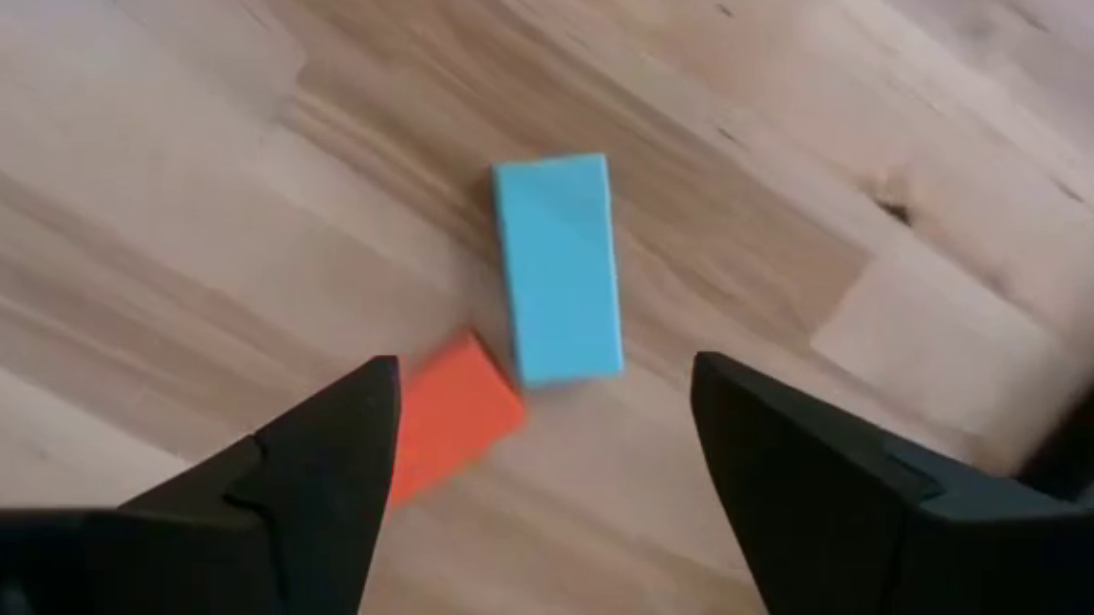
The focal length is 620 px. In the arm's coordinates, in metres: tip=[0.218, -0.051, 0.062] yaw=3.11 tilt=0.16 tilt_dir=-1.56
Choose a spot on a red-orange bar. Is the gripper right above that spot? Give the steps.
Red-orange bar: pixel (447, 413)
Going straight down, the gripper lands at: (534, 293)
Error right in the picture: about -0.025 m
Error up in the picture: about -0.035 m
Picture right, in the arm's axes = (cos(yaw), sin(yaw)) = (cos(3.11), sin(3.11)) = (-1.000, 0.032)
Picture up, in the arm's axes = (-sin(yaw), cos(yaw)) = (-0.032, -1.000)
Move = error right * picture right + error up * picture up = -0.025 * (-1.000, 0.032) + (-0.035) * (-0.032, -1.000) = (0.026, 0.034) m
Target = tip + move = (0.218, -0.051) + (0.026, 0.034) = (0.244, -0.017) m
Distance to move = sqrt(0.026^2 + 0.034^2) = 0.043 m
Lined up (within 0.02 m)? 0.043 >= 0.02, so no
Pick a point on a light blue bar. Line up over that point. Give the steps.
Light blue bar: pixel (554, 270)
Going straight down, the gripper lands at: (534, 293)
Error right in the picture: about 0.005 m
Error up in the picture: about 0.006 m
Picture right, in the arm's axes = (cos(yaw), sin(yaw)) = (cos(3.11), sin(3.11)) = (-1.000, 0.032)
Picture up, in the arm's axes = (-sin(yaw), cos(yaw)) = (-0.032, -1.000)
Move = error right * picture right + error up * picture up = 0.005 * (-1.000, 0.032) + 0.006 * (-0.032, -1.000) = (-0.005, -0.006) m
Target = tip + move = (0.218, -0.051) + (-0.005, -0.006) = (0.213, -0.057) m
Distance to move = sqrt((-0.005)^2 + (-0.006)^2) = 0.008 m
Lined up before moving (within 0.02 m)? 0.008 < 0.02, so yes
